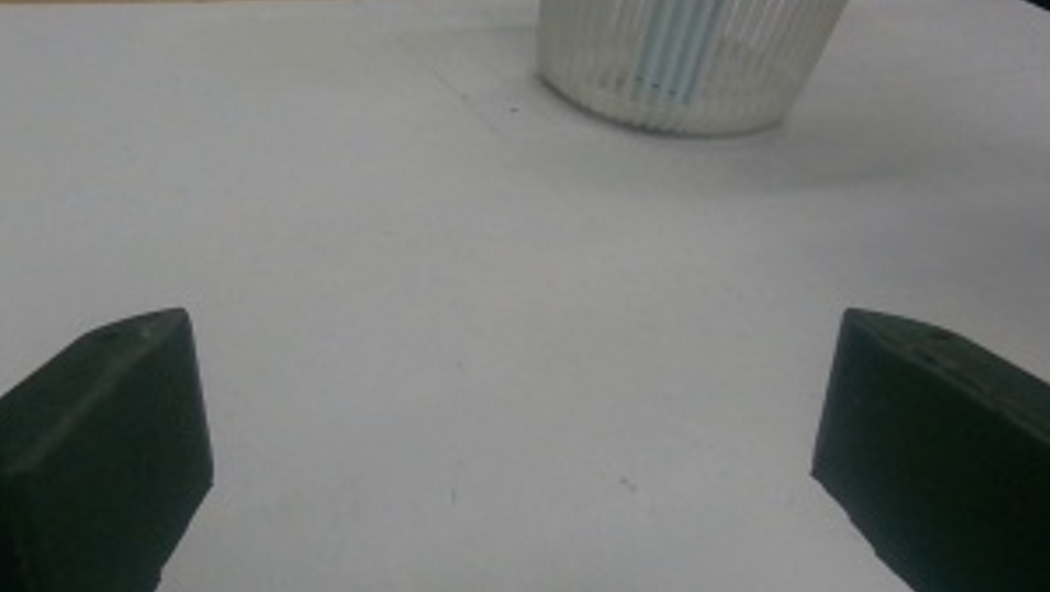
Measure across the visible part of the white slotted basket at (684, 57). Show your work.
Physical span ≈ 11.8 cm
Edges: (540, 56), (817, 56)
Span in the image = 817 − 540 = 277 px
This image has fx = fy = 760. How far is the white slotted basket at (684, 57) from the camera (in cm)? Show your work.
Depth = focal length × physical span / span in the image = 760 × 11.8 / 277 = 32.4 cm
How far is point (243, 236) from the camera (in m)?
0.234
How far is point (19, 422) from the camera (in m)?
0.072
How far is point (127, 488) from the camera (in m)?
0.081
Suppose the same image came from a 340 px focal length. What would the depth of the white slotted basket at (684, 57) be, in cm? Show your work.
Depth = focal length × physical span / span in the image = 340 × 11.8 / 277 = 14.5 cm
